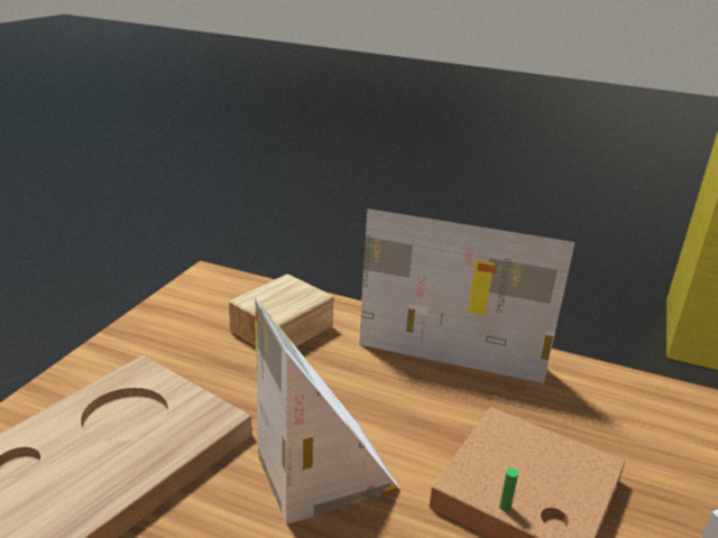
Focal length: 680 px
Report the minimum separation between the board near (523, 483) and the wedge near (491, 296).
about 52 mm

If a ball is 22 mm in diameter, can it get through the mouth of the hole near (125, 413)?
yes

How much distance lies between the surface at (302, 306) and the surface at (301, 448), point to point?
about 154 mm

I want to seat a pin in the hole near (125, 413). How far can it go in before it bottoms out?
about 5 mm

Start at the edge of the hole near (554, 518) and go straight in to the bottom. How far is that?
about 5 mm

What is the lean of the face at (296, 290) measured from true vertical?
about 90 deg

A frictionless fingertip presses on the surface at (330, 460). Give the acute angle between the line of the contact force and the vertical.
about 90 deg

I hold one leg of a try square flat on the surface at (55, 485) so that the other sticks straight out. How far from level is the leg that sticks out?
about 90 deg

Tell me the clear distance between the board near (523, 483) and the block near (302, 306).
about 131 mm

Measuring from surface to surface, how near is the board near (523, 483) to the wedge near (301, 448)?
about 16 mm

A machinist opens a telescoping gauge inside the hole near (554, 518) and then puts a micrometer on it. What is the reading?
about 13 mm

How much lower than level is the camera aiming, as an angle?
about 28 deg

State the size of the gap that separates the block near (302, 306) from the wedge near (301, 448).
about 81 mm

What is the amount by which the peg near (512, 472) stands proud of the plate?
about 22 mm

